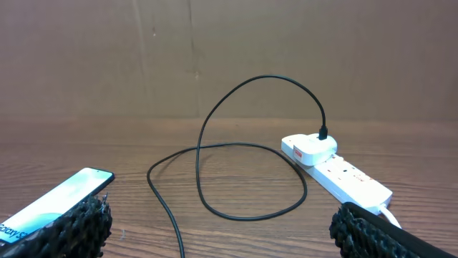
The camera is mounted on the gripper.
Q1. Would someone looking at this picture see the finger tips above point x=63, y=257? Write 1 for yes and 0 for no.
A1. 1.

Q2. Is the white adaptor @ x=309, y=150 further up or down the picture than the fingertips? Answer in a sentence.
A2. In the picture, the white adaptor @ x=309, y=150 appears further up.

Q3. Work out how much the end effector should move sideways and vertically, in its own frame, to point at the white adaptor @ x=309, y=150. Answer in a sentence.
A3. The alignment correction needed for the white adaptor @ x=309, y=150 in the end effector's frame is 5.2 inches right and 4.6 inches down.

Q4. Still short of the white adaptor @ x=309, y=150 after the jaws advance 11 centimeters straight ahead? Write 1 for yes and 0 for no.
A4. 1

